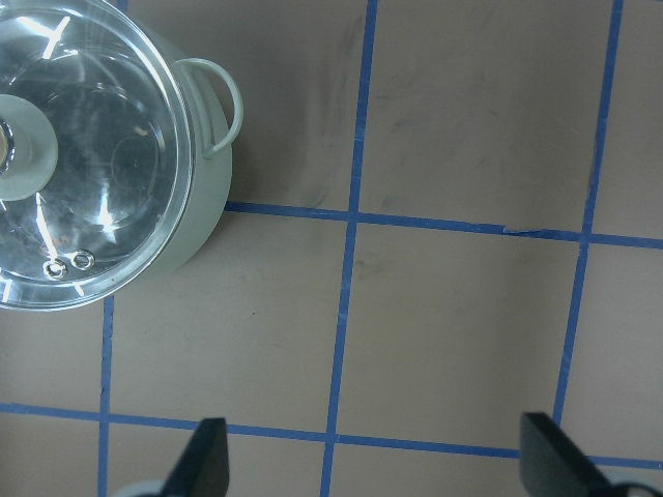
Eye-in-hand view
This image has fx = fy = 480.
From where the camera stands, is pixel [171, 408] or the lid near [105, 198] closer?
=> That's the lid near [105, 198].
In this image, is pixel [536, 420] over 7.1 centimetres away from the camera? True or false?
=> true
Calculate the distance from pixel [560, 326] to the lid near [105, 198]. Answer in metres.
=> That's roughly 0.454 metres.
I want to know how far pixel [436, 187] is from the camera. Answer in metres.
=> That's 0.478 metres.
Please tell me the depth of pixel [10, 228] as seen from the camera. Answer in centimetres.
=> Maybe 38.5 centimetres.
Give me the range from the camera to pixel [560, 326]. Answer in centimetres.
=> Around 49.3 centimetres.
